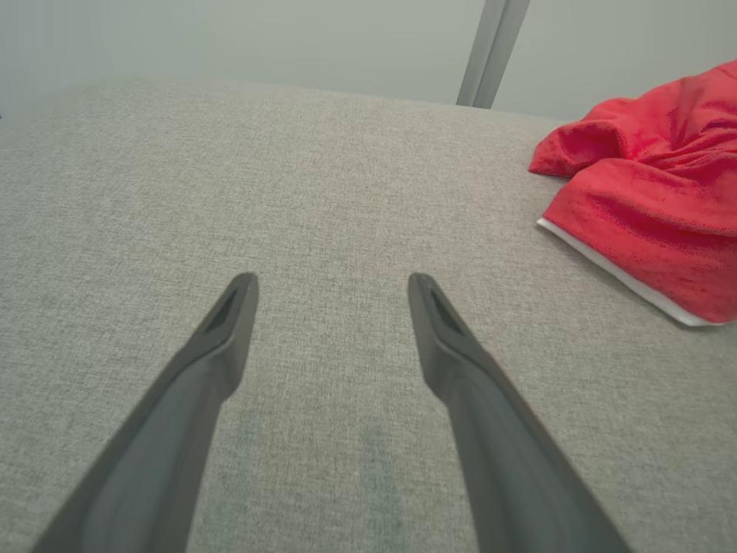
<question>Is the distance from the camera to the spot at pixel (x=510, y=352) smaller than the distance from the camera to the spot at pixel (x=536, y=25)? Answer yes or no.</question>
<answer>Yes.</answer>
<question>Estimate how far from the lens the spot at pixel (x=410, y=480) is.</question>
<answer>13.9 cm.</answer>
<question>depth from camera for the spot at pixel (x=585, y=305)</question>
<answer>20.2 cm.</answer>
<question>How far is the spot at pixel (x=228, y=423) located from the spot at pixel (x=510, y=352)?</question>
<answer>12.4 cm.</answer>
